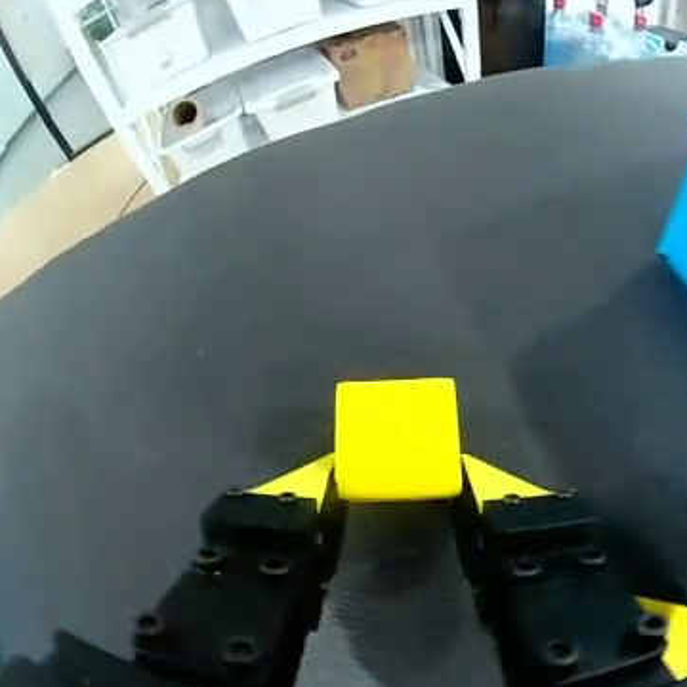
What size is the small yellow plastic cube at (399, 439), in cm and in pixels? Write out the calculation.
Physical size: about 2.9 cm
Edges: (337, 443), (459, 437)
Apparent size = sqrt((459 - 337)^2 + (443 - 437)^2) = 122 px
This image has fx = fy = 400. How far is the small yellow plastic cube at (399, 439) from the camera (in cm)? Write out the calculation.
Depth = focal length * physical size / apparent size = 400 * 2.9 / 122 = 9.5 cm
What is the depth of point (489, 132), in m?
0.21
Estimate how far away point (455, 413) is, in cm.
9.2
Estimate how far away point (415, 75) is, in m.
1.28
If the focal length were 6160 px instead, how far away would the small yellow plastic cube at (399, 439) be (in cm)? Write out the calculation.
Depth = focal length * physical size / apparent size = 6160 * 2.9 / 122 = 146.4 cm
